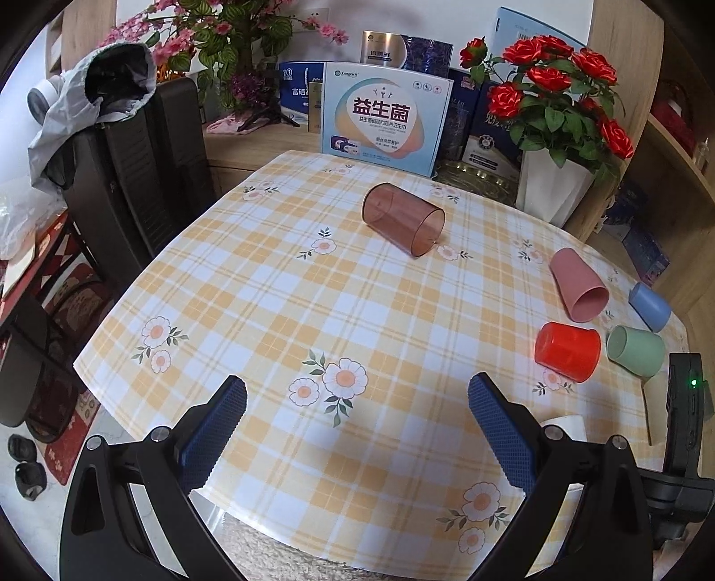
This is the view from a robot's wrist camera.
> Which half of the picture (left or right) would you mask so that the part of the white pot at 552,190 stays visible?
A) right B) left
B
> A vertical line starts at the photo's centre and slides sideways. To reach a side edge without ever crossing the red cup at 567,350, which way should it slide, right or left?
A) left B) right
A
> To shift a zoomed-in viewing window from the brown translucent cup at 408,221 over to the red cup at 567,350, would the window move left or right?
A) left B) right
B
